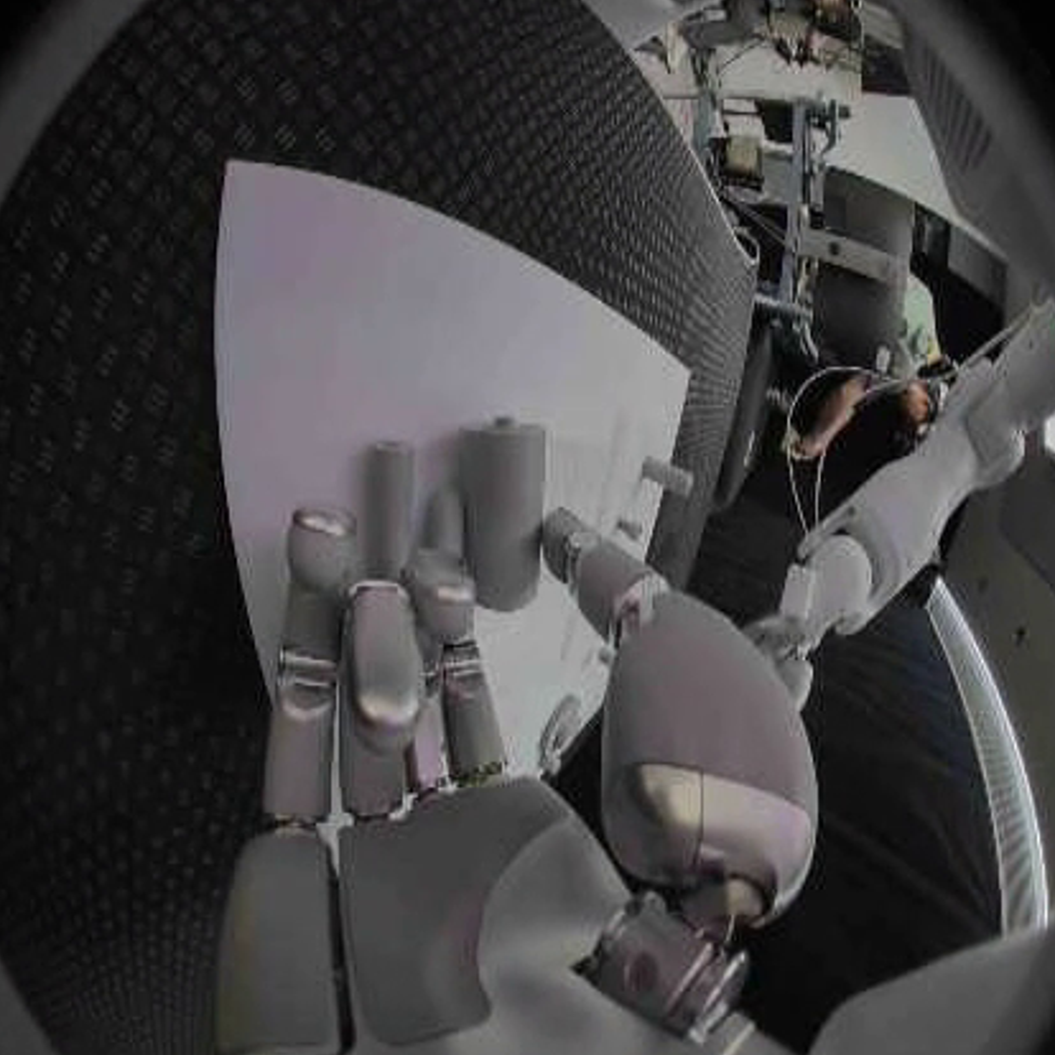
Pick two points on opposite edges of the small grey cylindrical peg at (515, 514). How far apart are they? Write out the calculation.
True size ≈ 3.2 cm
Opposite edges: (465, 514), (544, 514)
Size in the image = 544 - 465 = 79 px
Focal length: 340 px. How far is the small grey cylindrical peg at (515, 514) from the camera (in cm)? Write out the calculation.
Distance = focal length × true size / size in the image = 340 × 3.2 / 79 = 13.8 cm
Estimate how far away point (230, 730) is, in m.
0.10
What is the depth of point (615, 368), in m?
0.20
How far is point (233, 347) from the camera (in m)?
0.07
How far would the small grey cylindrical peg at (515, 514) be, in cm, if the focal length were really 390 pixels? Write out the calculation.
Distance = focal length × true size / size in the image = 390 × 3.2 / 79 = 15.8 cm
